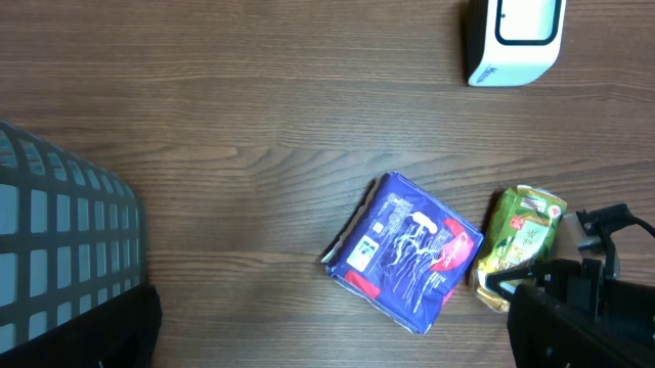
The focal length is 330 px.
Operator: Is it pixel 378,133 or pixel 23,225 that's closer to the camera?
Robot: Pixel 23,225.
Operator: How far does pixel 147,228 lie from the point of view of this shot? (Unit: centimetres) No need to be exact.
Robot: 38 cm.
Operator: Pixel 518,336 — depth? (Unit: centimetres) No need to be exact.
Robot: 8 cm.
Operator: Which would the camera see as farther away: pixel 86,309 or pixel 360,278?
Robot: Pixel 360,278.
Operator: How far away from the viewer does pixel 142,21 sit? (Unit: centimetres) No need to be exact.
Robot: 41 cm.
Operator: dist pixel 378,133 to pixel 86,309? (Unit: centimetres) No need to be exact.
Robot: 33 cm.
